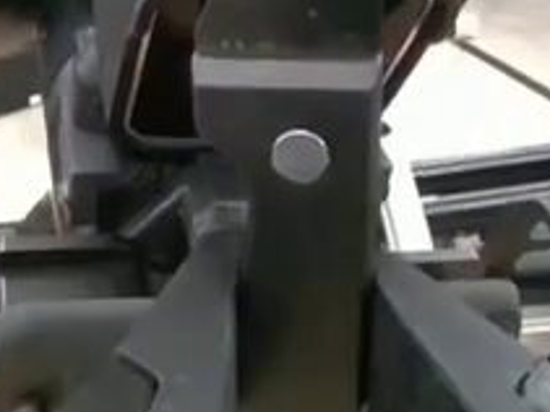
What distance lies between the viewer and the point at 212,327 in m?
0.084

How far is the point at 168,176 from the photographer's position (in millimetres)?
152

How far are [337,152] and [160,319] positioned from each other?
0.025 m

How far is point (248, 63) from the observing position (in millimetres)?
88

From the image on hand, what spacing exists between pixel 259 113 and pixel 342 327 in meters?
0.026

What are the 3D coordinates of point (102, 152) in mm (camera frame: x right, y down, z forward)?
(-32, -10, 155)

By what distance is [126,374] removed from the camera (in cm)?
7.4

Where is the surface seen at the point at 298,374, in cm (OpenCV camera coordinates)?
(0.2, 1.9, 9.7)

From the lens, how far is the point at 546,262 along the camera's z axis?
0.172m

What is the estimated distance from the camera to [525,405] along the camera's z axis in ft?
0.227

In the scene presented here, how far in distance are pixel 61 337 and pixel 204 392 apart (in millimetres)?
58

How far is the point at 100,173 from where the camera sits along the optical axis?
15.1cm

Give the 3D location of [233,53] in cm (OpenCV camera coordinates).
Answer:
(-0.4, -1.6, 8.8)

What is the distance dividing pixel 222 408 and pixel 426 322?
2.6 cm

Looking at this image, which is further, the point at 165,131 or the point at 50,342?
the point at 165,131

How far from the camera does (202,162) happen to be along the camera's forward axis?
0.151 meters

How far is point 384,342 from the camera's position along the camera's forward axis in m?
0.089

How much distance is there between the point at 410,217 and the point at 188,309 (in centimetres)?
42.7

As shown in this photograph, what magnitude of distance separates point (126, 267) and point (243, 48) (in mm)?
64
